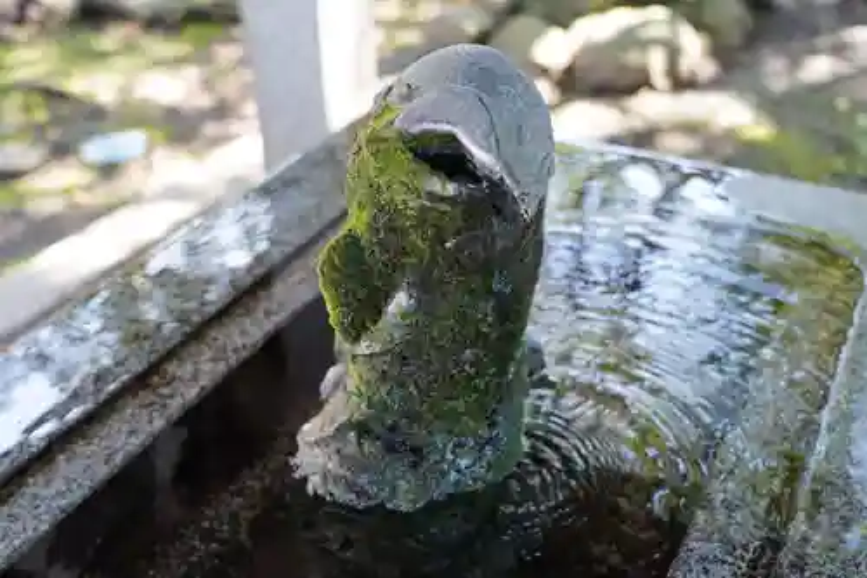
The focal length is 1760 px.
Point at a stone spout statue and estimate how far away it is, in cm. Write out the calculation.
Location: (444, 302)
Opposite edges: (434, 504), (455, 45)
Size in pixels = sqrt((455 - 434)**2 + (504 - 45)**2) = 459 px
True size ~ 32.0 cm
Distance from the camera = focal length * true size / size in pixels = 1760 * 32.0 / 459 = 122.7 cm
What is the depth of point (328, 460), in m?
1.284
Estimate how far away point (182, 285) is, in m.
1.444
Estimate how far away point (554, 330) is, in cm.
146.4
